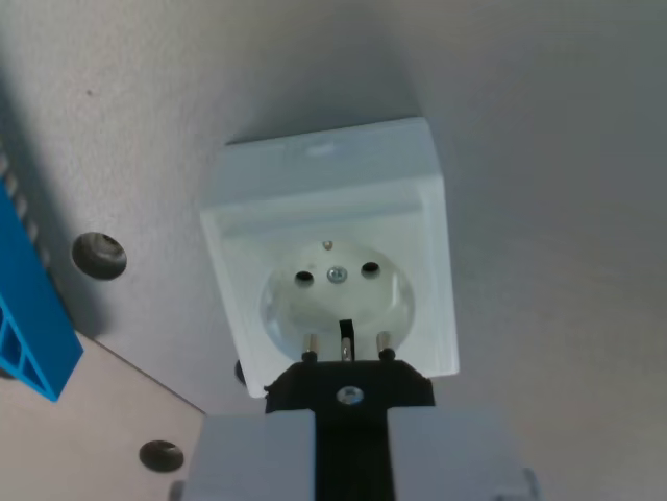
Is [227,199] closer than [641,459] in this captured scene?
Yes

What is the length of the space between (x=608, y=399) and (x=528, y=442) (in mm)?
34

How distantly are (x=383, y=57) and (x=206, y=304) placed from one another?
0.328 feet

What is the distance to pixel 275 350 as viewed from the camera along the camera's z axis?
0.174m

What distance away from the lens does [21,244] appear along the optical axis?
0.199 meters

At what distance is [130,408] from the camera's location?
0.807 ft

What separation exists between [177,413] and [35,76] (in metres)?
0.128

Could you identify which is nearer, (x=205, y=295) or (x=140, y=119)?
(x=140, y=119)

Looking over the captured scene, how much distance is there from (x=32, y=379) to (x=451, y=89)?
152mm

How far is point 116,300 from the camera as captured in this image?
8.77 inches

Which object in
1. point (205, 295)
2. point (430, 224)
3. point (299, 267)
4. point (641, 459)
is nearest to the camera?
point (430, 224)

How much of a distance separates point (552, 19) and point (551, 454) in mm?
163

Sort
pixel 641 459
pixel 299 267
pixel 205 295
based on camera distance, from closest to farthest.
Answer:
pixel 299 267, pixel 205 295, pixel 641 459

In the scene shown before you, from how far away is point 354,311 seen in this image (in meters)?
0.186

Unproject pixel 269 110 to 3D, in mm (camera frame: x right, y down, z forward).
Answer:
(-20, -44, 192)

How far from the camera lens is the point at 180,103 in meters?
0.191

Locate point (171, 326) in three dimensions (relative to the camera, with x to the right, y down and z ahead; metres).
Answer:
(-0.058, 0.023, 0.228)

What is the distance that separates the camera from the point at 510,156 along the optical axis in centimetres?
19.7

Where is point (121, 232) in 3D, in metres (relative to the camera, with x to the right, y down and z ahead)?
(-0.069, -0.009, 0.211)

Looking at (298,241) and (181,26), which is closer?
(298,241)

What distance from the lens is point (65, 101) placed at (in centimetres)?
19.1

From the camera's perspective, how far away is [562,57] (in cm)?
18.4
